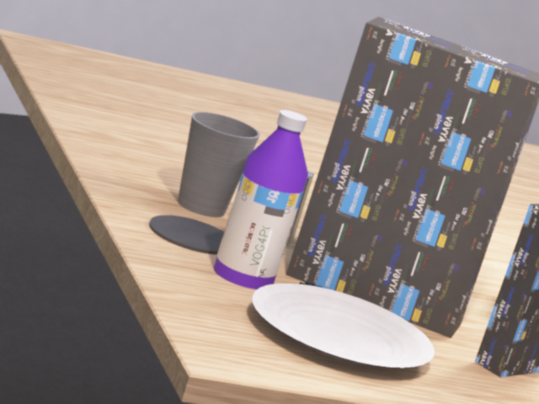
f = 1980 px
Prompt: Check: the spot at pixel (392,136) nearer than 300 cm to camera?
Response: Yes.

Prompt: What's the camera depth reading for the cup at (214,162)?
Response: 231 cm.

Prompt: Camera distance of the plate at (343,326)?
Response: 210 cm.

